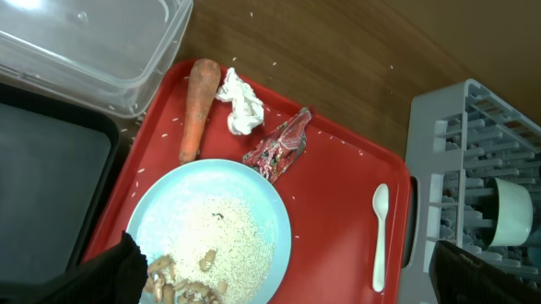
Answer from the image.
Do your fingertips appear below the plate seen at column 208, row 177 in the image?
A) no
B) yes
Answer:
B
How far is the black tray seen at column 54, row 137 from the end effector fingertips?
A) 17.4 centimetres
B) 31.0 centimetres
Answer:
B
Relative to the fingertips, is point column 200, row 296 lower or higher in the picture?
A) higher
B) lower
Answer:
B
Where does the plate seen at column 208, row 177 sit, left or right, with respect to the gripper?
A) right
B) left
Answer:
B
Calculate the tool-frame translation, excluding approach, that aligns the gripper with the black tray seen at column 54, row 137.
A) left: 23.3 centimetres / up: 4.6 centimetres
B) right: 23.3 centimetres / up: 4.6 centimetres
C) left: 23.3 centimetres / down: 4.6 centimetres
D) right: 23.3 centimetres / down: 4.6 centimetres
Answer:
C
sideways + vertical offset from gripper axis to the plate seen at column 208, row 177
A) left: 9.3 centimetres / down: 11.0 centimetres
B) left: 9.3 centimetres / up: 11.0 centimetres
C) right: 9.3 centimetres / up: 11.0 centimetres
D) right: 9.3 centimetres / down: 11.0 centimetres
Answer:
A
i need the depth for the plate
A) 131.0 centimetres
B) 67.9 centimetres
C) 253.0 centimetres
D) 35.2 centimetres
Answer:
D
